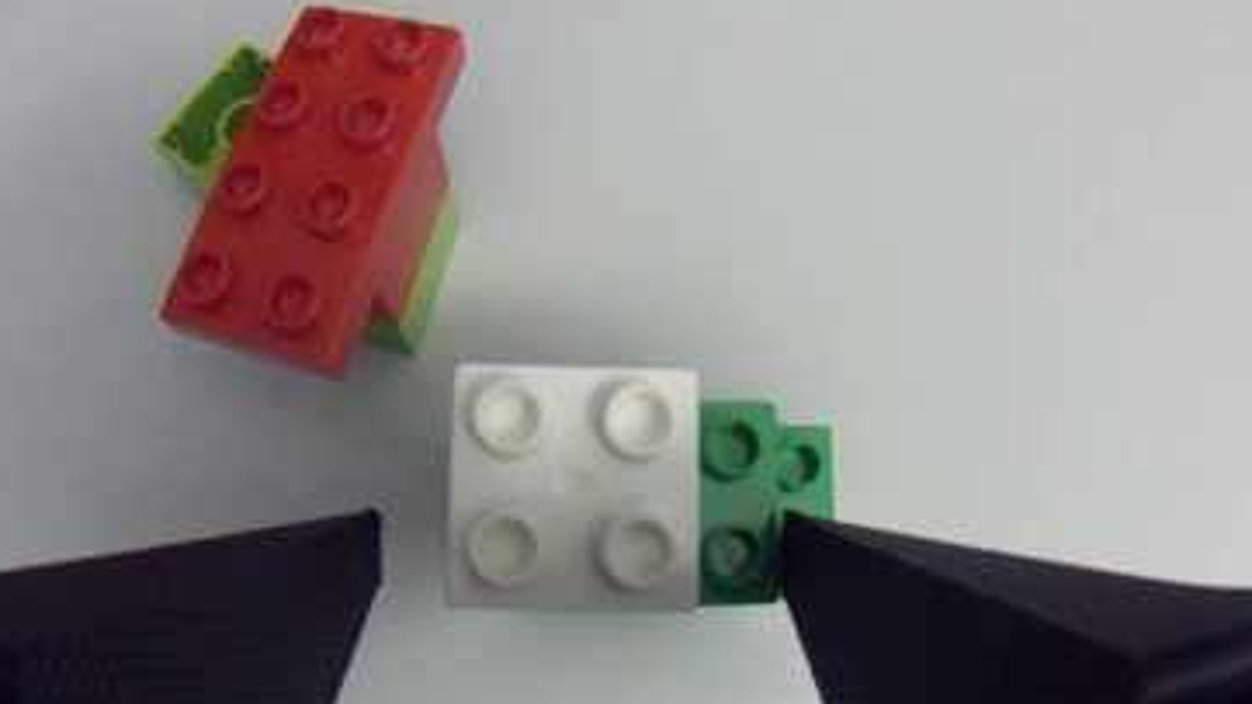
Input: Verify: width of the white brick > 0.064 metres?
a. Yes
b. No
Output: b.
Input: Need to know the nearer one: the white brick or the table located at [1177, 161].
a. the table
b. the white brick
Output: b.
